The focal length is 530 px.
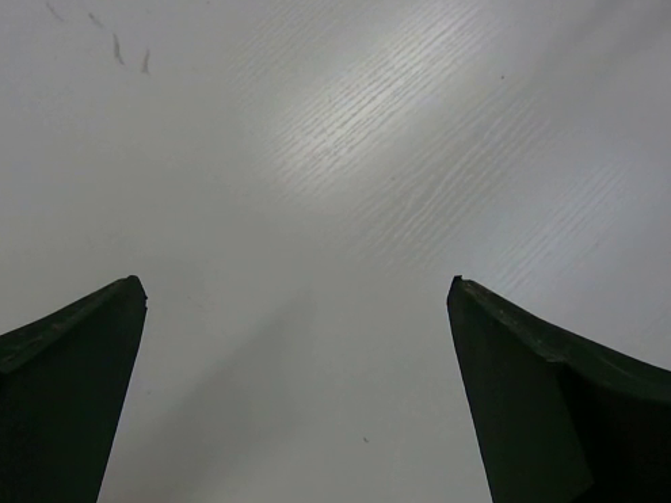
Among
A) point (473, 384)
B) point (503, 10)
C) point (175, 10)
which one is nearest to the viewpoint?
point (473, 384)

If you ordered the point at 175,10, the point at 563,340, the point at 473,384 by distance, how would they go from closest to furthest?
1. the point at 563,340
2. the point at 473,384
3. the point at 175,10

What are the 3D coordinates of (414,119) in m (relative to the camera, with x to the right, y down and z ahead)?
(0.048, -0.081, 0.325)

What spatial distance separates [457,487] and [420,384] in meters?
0.072

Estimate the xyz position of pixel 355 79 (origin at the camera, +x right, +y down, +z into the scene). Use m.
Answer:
(0.012, -0.104, 0.317)

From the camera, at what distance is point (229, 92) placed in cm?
30.5

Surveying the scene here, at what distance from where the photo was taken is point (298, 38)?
0.310m

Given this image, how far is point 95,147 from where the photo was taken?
0.294 metres

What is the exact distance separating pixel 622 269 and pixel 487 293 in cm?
27.3

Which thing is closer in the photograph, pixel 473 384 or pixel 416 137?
pixel 473 384

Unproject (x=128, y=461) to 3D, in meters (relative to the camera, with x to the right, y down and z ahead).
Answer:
(-0.120, 0.122, 0.308)

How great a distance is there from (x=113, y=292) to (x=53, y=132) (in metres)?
0.205

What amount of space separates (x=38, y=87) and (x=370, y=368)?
0.829 feet

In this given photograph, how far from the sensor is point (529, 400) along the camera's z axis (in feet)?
0.320

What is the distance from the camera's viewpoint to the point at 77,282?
0.974 feet

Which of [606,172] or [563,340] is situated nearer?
[563,340]

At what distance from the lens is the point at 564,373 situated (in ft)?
0.277

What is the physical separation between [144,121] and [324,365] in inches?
7.03

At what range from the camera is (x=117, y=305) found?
130 mm

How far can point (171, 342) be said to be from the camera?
0.308 meters

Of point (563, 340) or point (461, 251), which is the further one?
point (461, 251)

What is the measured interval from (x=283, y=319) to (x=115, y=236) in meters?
0.108

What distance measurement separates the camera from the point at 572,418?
0.082 m
